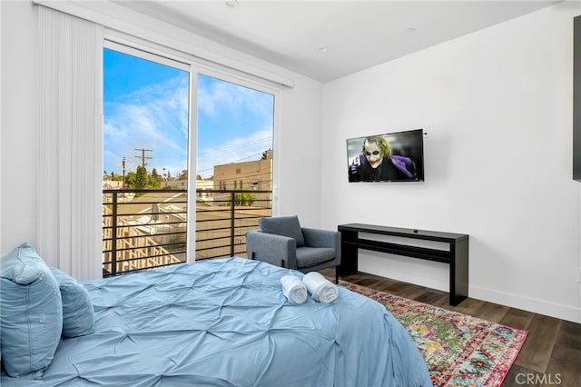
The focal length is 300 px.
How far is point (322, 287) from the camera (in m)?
1.671
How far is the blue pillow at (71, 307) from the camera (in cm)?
132.5
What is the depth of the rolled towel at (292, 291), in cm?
164.5
